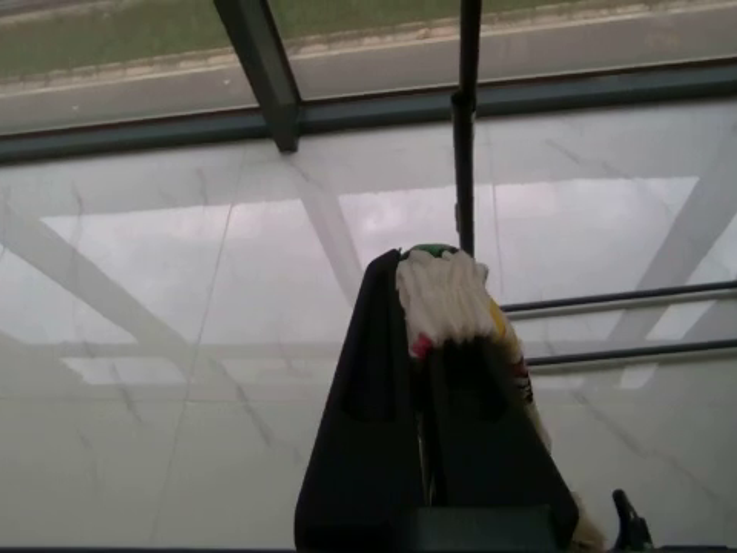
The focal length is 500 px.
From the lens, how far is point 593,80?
1.408 meters

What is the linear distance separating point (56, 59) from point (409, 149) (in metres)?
1.052

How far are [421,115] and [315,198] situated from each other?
397mm

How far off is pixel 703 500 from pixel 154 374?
1221mm

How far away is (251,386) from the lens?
1190 mm

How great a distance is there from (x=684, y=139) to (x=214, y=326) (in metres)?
1.343

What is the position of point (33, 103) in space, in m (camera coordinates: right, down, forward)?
(-1.063, -0.548, 1.552)

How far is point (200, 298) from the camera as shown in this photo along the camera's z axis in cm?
132.6

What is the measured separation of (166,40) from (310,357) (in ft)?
3.124

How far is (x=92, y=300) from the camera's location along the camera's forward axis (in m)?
1.367

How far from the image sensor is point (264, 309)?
1.284 m

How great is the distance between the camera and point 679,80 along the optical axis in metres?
1.364

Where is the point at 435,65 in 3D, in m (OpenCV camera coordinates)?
(0.189, -0.599, 1.416)

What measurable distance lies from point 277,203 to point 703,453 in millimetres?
1172

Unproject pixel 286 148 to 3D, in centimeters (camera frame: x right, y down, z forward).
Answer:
(-24.9, -38.9, 150.9)

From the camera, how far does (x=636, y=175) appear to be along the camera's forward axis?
1.317 meters

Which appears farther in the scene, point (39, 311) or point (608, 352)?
point (39, 311)

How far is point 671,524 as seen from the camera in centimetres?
93.8

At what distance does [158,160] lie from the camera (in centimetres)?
158.0

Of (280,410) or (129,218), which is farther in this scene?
(129,218)
